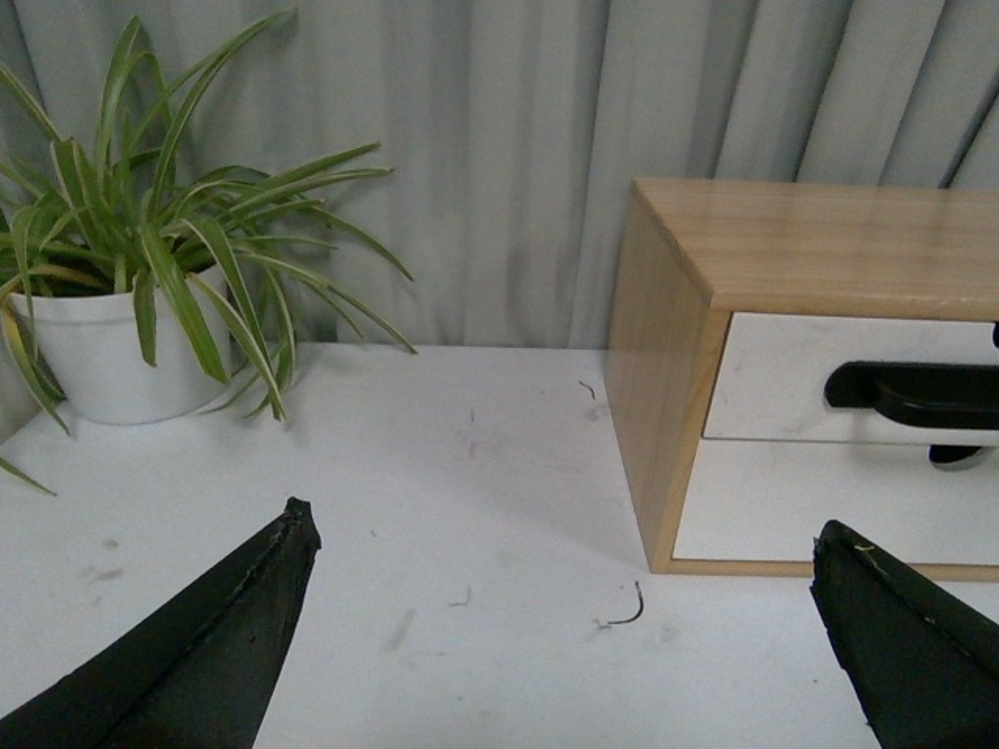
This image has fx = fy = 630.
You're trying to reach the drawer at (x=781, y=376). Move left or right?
Right.

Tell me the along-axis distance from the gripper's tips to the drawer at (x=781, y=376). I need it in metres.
0.218 m.

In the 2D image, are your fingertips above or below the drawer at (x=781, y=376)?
Below.

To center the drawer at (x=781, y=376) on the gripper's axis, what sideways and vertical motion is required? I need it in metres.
0.146 m right / 0.097 m down.

